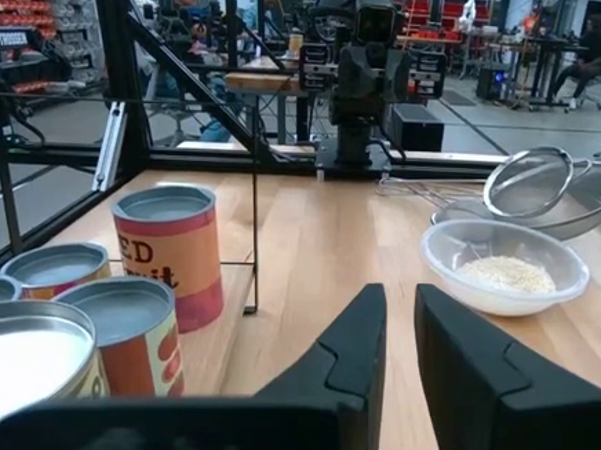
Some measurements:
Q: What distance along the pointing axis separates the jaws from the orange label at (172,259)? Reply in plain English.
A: Around 15.8 cm forward.
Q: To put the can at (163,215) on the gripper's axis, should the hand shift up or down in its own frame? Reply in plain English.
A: In the tool frame, pointing straight at the can at (163,215) requires the gripper to move down.
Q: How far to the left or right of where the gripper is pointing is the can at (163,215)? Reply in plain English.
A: Probably 14.2 cm to the left.
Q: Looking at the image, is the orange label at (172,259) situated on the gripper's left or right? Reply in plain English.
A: From what I can see, left.
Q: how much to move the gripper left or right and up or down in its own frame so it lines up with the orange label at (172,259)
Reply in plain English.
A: Shift 12.9 cm to the left and 5.7 cm down.
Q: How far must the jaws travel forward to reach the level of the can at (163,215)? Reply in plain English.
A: About 18.2 cm, forward only.
